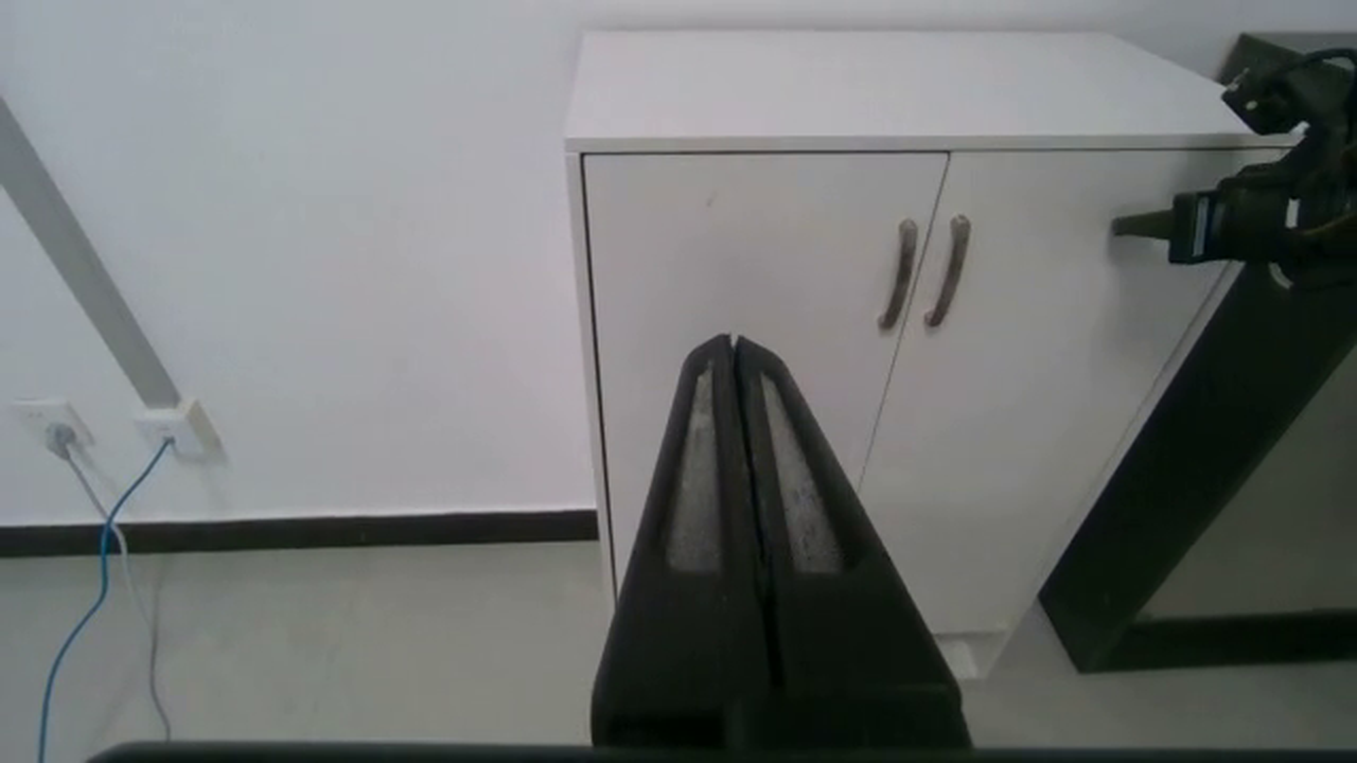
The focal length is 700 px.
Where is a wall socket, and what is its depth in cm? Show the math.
Location: (181, 424)
Opposite edges: (149, 441), (211, 424)
Size in pixels = sqrt((211 - 149)^2 + (441 - 424)^2) = 64 px
Physical size ≈ 8.2 cm
Distance = focal length * physical size / size in pixels = 700 * 8.2 / 64 = 89.7 cm
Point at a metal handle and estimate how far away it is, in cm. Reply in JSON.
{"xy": [936, 316], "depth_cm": 56.0}
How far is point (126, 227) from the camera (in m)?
0.77
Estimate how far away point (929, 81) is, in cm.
55.0
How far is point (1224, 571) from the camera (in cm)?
90.2
